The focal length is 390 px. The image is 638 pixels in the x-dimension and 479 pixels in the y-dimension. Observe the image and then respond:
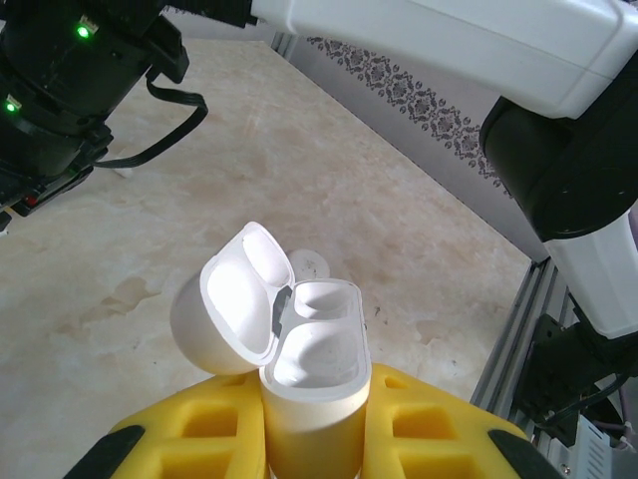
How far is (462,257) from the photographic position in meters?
0.586

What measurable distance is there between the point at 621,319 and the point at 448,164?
19.43 inches

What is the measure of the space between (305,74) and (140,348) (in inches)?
30.95

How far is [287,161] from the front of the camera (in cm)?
56.2

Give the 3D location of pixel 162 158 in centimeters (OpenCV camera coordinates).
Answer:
(-17.2, -9.8, 45.1)

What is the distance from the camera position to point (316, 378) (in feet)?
0.253

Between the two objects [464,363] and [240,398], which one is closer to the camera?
[240,398]

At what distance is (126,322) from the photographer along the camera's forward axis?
0.987 feet

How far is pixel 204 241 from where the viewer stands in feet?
1.283

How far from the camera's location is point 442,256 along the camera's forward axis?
562 millimetres

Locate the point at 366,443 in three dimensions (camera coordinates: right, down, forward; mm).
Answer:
(9, 32, 63)

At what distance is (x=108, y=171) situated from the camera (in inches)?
15.73

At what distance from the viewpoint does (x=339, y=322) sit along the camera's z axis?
8.9 cm

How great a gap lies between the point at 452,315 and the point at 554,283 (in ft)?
0.990

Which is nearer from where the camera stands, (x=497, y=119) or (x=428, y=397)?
(x=428, y=397)

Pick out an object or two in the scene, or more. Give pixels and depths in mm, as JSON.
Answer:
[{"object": "hinged lid", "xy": [234, 309], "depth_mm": 81}]

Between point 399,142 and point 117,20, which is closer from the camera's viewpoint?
point 117,20

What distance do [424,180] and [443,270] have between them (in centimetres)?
23.8
